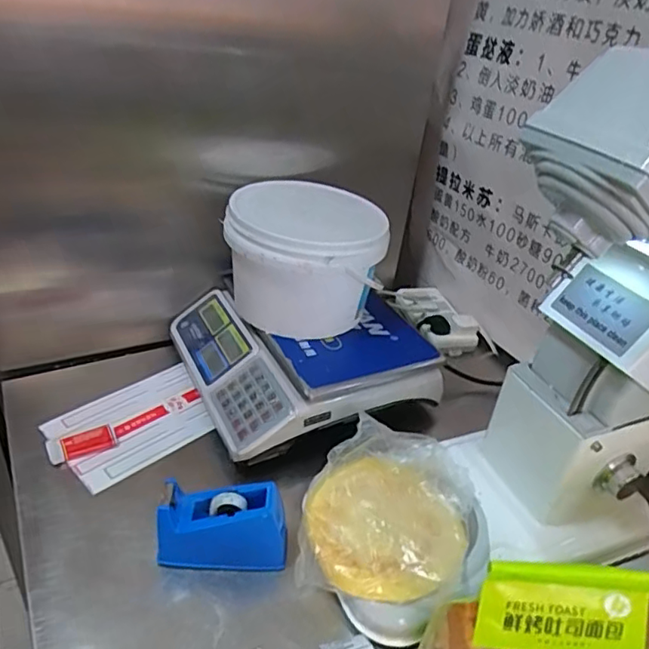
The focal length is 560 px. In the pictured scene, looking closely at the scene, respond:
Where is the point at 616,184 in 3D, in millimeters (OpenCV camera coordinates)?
(216, -104, 411)

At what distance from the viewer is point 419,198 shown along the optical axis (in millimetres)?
1100

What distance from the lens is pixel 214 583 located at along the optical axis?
0.61 m

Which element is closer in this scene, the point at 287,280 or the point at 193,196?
the point at 287,280

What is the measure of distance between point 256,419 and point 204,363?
16.4 centimetres

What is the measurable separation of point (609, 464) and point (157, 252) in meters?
0.92

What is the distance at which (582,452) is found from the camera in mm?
588

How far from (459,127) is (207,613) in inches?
33.37

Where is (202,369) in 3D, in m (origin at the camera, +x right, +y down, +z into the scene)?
(-0.184, 0.068, 0.840)

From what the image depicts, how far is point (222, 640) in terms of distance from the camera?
1.836 feet

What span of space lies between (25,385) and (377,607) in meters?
0.62

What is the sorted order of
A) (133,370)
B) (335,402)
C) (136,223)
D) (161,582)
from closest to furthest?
(161,582)
(335,402)
(133,370)
(136,223)

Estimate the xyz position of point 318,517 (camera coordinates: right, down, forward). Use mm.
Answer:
(-6, 221, 635)

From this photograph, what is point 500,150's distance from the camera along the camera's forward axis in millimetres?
926

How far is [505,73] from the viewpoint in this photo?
2.896 feet

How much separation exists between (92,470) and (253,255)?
345 millimetres

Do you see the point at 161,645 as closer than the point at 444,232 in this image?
Yes

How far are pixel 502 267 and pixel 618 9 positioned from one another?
1.349 ft

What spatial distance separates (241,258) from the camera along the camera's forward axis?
2.457 ft

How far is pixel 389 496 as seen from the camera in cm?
65.5

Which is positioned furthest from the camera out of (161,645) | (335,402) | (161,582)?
(335,402)

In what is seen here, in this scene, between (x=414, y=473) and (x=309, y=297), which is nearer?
(x=414, y=473)

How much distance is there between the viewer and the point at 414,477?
0.66 m
